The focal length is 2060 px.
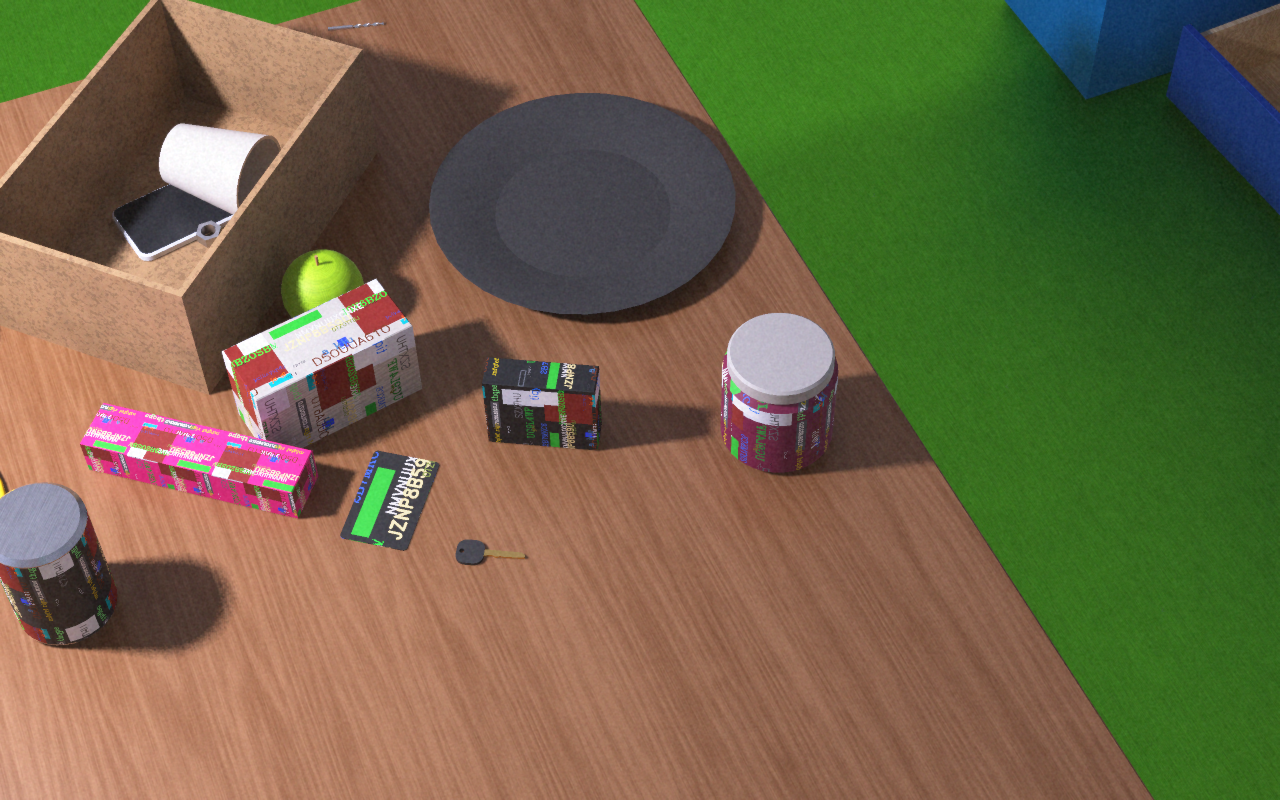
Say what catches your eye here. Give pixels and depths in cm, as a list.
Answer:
- key (479,552): 156.5 cm

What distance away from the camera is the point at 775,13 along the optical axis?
298.7 centimetres

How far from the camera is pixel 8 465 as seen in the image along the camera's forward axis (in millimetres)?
1626

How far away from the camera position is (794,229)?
107.13 inches

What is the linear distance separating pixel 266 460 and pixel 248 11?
157.6cm

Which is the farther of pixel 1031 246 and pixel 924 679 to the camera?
pixel 1031 246

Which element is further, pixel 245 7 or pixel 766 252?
pixel 245 7

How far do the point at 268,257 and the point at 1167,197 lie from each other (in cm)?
146.5

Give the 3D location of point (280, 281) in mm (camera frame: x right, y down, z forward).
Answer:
(-301, -99, 1729)

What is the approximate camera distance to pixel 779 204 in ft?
9.02

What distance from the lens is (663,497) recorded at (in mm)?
1598

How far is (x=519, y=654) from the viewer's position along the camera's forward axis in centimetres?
151.2

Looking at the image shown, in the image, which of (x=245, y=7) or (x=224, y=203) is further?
(x=245, y=7)

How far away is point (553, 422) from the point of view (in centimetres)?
160.4

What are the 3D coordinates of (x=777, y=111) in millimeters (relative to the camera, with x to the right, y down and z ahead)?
(191, -400, 2861)

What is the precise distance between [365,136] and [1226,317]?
128.1 cm

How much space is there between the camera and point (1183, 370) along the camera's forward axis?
2563 mm

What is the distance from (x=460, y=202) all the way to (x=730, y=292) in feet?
0.82
